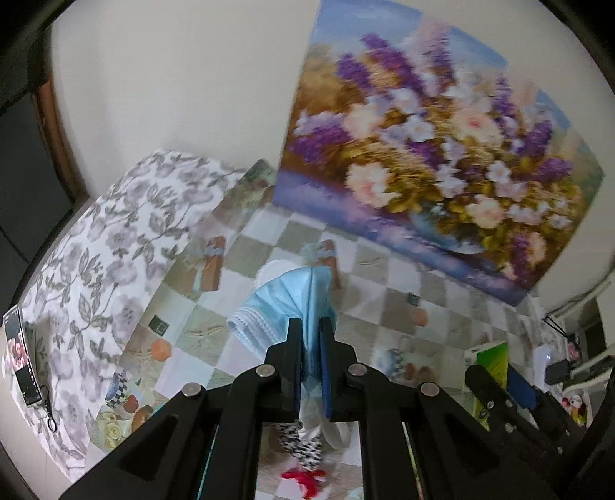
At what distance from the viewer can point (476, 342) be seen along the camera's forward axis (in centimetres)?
32.4

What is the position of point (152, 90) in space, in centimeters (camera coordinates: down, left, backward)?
(-43.5, 38.4, -37.2)

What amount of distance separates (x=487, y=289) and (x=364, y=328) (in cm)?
31.0

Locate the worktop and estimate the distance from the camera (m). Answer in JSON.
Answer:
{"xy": [384, 277], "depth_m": 0.371}

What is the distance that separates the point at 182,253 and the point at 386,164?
1.088 feet

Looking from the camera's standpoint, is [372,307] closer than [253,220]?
Yes

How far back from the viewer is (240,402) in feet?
0.20

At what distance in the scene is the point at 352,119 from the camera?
289 mm

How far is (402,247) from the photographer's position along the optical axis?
1.304ft

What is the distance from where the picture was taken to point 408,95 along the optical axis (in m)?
0.24

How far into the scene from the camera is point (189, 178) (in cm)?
43.0

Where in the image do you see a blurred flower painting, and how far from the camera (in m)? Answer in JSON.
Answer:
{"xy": [434, 162], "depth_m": 0.290}

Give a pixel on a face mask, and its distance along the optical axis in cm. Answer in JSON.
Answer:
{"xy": [286, 308], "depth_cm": 13.7}

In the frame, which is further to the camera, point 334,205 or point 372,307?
point 334,205

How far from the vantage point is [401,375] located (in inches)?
11.20

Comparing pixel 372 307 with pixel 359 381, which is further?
pixel 372 307

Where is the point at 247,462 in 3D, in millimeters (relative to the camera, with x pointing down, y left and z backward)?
(47, 14, -40)

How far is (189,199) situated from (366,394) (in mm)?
443

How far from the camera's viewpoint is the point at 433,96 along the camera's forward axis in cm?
22.9

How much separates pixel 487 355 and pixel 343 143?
1.065ft

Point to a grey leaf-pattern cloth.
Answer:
[96, 262]
